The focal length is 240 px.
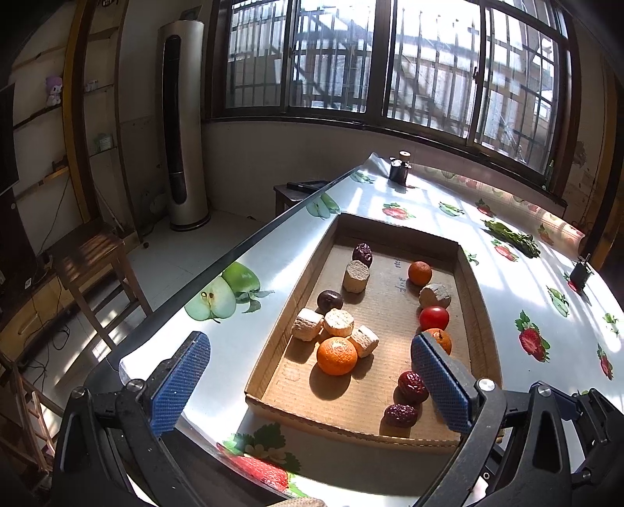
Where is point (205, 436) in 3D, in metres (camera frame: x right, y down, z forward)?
(-0.071, 0.117, 0.119)

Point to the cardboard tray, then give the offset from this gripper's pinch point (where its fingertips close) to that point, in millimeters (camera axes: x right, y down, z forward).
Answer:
(273, 380), offset (-30, 61, 47)

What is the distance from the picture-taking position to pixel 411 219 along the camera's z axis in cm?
44.3

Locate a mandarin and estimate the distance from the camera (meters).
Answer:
(336,356), 0.173 meters

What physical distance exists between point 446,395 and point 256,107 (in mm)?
1891

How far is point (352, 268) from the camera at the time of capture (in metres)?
0.264

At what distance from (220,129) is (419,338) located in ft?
6.171

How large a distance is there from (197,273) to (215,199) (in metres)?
0.834

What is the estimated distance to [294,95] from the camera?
52.94 inches

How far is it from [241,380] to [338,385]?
0.079 meters

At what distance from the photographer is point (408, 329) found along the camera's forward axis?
224mm

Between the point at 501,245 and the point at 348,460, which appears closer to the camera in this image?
the point at 348,460

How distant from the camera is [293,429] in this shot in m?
0.146

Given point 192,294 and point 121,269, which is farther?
point 121,269

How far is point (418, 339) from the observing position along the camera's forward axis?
9.9 cm

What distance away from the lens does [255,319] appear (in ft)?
0.741

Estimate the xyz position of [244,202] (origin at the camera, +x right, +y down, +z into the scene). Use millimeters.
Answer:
(-516, -469, 1784)

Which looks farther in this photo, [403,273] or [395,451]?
[403,273]

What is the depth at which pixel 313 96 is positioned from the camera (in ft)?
4.275
